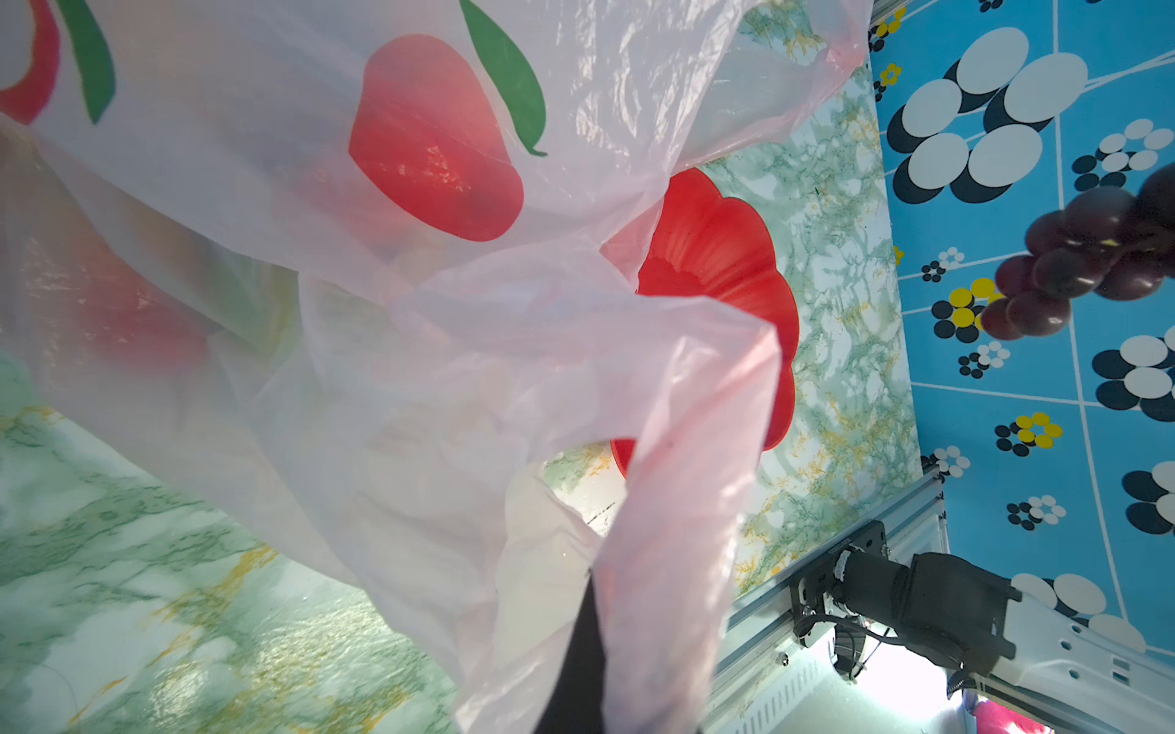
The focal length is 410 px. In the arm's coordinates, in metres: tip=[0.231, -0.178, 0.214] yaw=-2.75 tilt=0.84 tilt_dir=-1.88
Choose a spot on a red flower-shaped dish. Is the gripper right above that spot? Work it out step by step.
Red flower-shaped dish: at (712, 251)
Spot straight below the gripper: (607, 577)
Error right in the picture ≈ 0.234 m
Error up in the picture ≈ 0.169 m
Picture right, in the arm's axes = (cos(yaw), sin(yaw)) = (cos(-2.75), sin(-2.75)) = (-0.924, -0.382)
Picture up, in the arm's axes = (-sin(yaw), cos(yaw)) = (0.382, -0.924)
Move = error right × picture right + error up × picture up = 0.234 × (-0.924, -0.382) + 0.169 × (0.382, -0.924) = (-0.152, -0.246) m
New position = tip + move = (0.231, -0.178) + (-0.152, -0.246) = (0.079, -0.424) m
Distance to move = √((-0.152)² + (-0.246)²) = 0.289 m
Lined up (within 0.02 m)? 0.289 ≥ 0.02, so no
